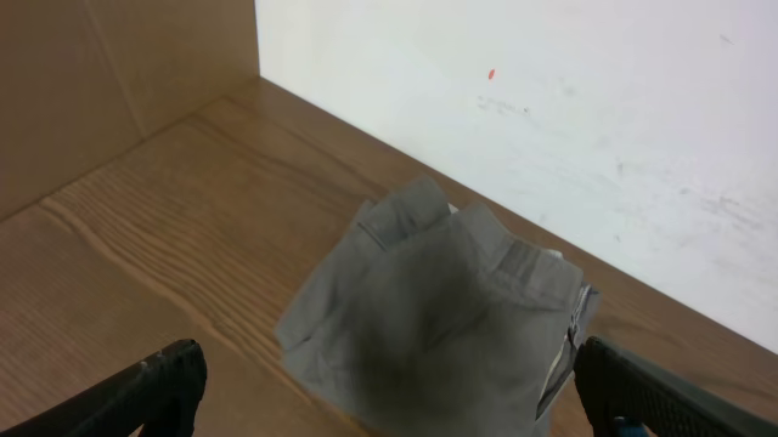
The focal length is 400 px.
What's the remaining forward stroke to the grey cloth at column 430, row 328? 0.223m.
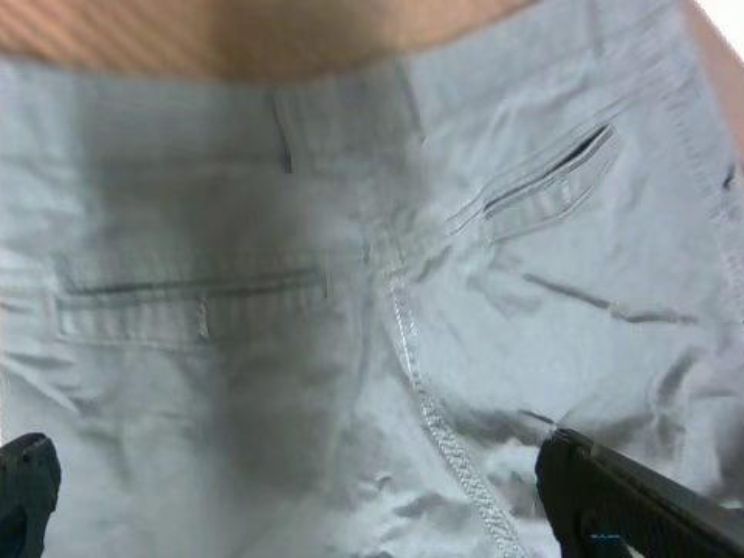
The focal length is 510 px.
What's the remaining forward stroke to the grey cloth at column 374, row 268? 0.190m.
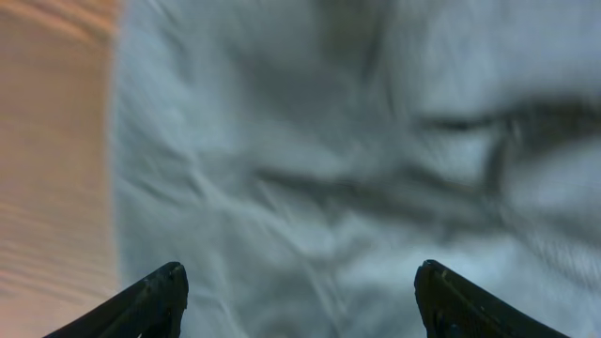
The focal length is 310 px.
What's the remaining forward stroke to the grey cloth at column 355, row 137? 0.143m.
